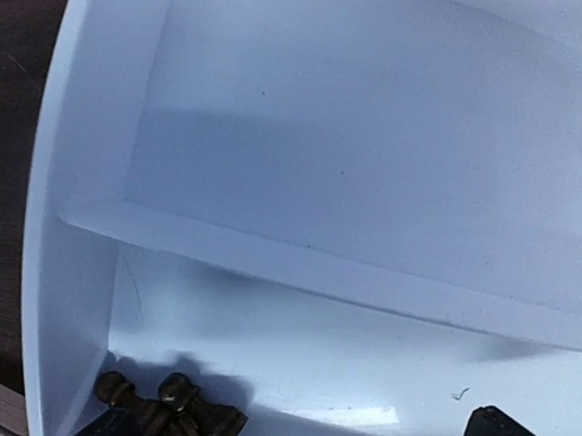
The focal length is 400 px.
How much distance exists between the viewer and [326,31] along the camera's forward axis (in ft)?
0.325

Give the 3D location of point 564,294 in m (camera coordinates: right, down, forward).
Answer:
(0.084, 0.023, 0.102)

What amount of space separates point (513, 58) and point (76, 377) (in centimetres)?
15.5

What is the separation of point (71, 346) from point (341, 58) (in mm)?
107

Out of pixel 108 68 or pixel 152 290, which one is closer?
pixel 108 68

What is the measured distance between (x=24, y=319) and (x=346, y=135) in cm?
9.3

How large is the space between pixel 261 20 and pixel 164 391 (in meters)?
0.110

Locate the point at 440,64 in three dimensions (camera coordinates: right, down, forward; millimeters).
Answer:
(40, -41, 97)

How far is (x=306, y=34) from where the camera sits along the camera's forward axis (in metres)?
0.100

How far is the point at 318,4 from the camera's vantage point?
9.8 centimetres

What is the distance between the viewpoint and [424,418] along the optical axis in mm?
112

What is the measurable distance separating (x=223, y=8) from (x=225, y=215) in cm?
5.8

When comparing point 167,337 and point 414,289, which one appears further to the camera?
point 167,337

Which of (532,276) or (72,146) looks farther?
(532,276)

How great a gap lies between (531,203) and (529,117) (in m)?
0.024

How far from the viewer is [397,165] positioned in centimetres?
10.3

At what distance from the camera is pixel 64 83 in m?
0.070

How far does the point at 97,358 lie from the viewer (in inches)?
4.45

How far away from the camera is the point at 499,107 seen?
0.318ft

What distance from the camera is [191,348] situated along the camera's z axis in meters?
0.116

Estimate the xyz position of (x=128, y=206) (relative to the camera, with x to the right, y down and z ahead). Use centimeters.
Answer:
(-4.5, -0.3, 10.6)
